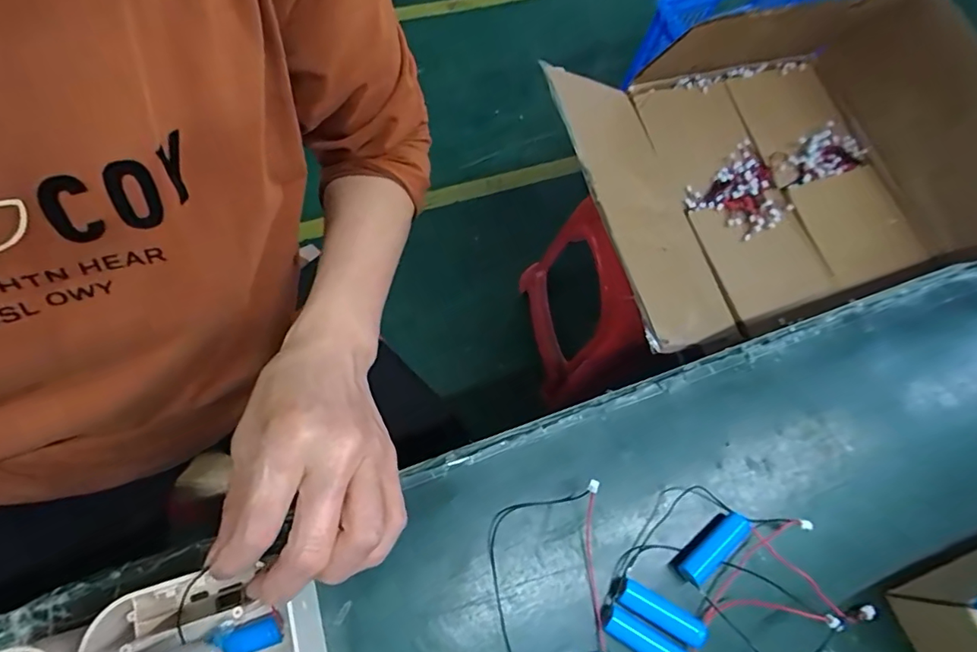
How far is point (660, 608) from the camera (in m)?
0.282
